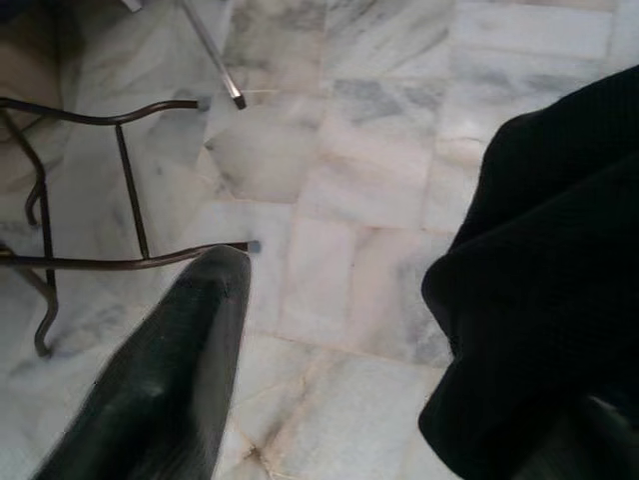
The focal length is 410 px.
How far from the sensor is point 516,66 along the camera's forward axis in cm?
79.0

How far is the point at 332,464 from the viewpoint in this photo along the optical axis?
2.246 ft

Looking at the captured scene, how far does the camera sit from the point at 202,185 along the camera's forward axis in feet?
3.079

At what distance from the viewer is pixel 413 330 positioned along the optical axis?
71.2cm

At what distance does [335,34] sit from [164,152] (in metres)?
0.512

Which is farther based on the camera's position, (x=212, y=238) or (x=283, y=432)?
(x=212, y=238)

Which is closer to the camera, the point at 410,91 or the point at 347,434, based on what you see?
the point at 347,434

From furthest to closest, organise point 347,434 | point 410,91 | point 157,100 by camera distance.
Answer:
point 157,100
point 410,91
point 347,434

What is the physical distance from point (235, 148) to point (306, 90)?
213 mm

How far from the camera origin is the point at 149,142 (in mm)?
1048

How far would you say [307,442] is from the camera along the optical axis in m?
0.709

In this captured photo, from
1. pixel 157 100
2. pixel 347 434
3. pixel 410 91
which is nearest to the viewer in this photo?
pixel 347 434

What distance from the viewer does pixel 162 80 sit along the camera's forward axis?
3.666ft

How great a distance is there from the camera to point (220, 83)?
1024mm

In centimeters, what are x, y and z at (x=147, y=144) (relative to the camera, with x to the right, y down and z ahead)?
(-46.0, -24.9, 104.8)

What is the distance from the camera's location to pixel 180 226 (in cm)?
92.3

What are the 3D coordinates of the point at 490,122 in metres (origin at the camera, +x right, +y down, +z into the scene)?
(0.323, -0.226, 0.773)

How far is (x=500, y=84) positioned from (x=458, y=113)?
0.098 meters

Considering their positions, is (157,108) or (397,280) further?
(157,108)

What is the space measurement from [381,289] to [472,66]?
0.491 m

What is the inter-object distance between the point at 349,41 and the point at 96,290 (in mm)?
849

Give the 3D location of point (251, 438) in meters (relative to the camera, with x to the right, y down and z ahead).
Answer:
(-0.133, 0.366, 0.741)

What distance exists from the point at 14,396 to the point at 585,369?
1221 mm
